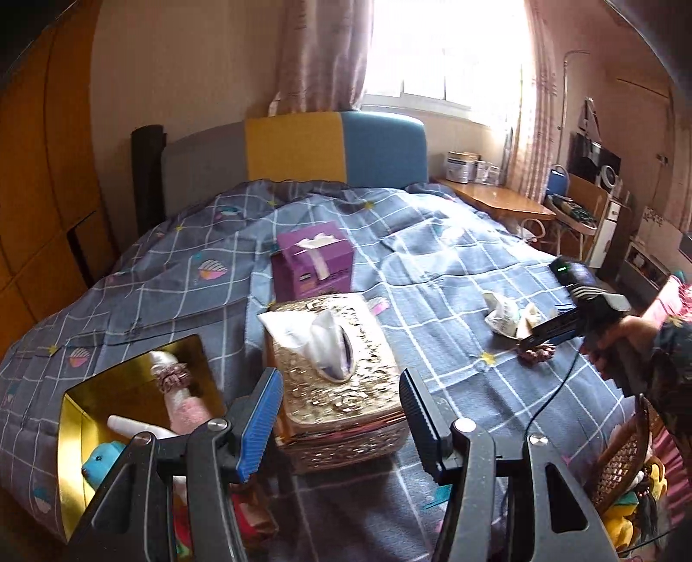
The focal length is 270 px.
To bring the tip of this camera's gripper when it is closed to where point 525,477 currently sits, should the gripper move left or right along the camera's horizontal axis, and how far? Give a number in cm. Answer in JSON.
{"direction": "right", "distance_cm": 5.4}

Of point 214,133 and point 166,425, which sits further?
point 214,133

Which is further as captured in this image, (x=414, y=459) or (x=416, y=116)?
(x=416, y=116)

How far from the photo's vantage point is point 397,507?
20.0 cm

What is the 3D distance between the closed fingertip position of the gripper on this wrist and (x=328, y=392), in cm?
7.9

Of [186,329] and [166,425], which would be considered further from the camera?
[186,329]

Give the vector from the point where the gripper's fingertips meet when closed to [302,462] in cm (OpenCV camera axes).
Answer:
(-3.2, 10.4, 6.8)

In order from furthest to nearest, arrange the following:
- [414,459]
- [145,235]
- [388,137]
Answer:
1. [388,137]
2. [145,235]
3. [414,459]

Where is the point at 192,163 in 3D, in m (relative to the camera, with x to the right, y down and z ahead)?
(-0.577, -0.543, 0.820)

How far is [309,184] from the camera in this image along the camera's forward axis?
0.915 meters

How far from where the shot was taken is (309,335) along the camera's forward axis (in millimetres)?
205

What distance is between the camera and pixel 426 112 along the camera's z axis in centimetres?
111.6

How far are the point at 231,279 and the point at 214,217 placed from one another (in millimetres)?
313

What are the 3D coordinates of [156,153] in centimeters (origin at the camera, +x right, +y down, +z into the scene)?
(-78.9, -63.8, 80.7)

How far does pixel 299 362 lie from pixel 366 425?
0.258 ft

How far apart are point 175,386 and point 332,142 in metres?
0.966

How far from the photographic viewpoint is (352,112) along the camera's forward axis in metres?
0.886

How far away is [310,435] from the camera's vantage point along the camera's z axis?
0.179 metres

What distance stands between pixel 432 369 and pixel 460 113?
1579mm

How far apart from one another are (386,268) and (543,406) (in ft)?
1.273

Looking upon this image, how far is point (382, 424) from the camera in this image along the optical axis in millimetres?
190

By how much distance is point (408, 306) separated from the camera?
1.491 feet

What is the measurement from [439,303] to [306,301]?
0.897 feet

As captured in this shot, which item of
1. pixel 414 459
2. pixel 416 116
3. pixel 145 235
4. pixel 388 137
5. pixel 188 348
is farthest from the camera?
pixel 416 116

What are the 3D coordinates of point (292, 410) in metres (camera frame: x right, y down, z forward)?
(-0.036, 0.082, 0.189)

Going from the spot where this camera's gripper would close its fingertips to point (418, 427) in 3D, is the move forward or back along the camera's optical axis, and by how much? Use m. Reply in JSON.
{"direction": "back", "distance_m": 0.046}

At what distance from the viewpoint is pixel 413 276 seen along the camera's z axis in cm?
52.5
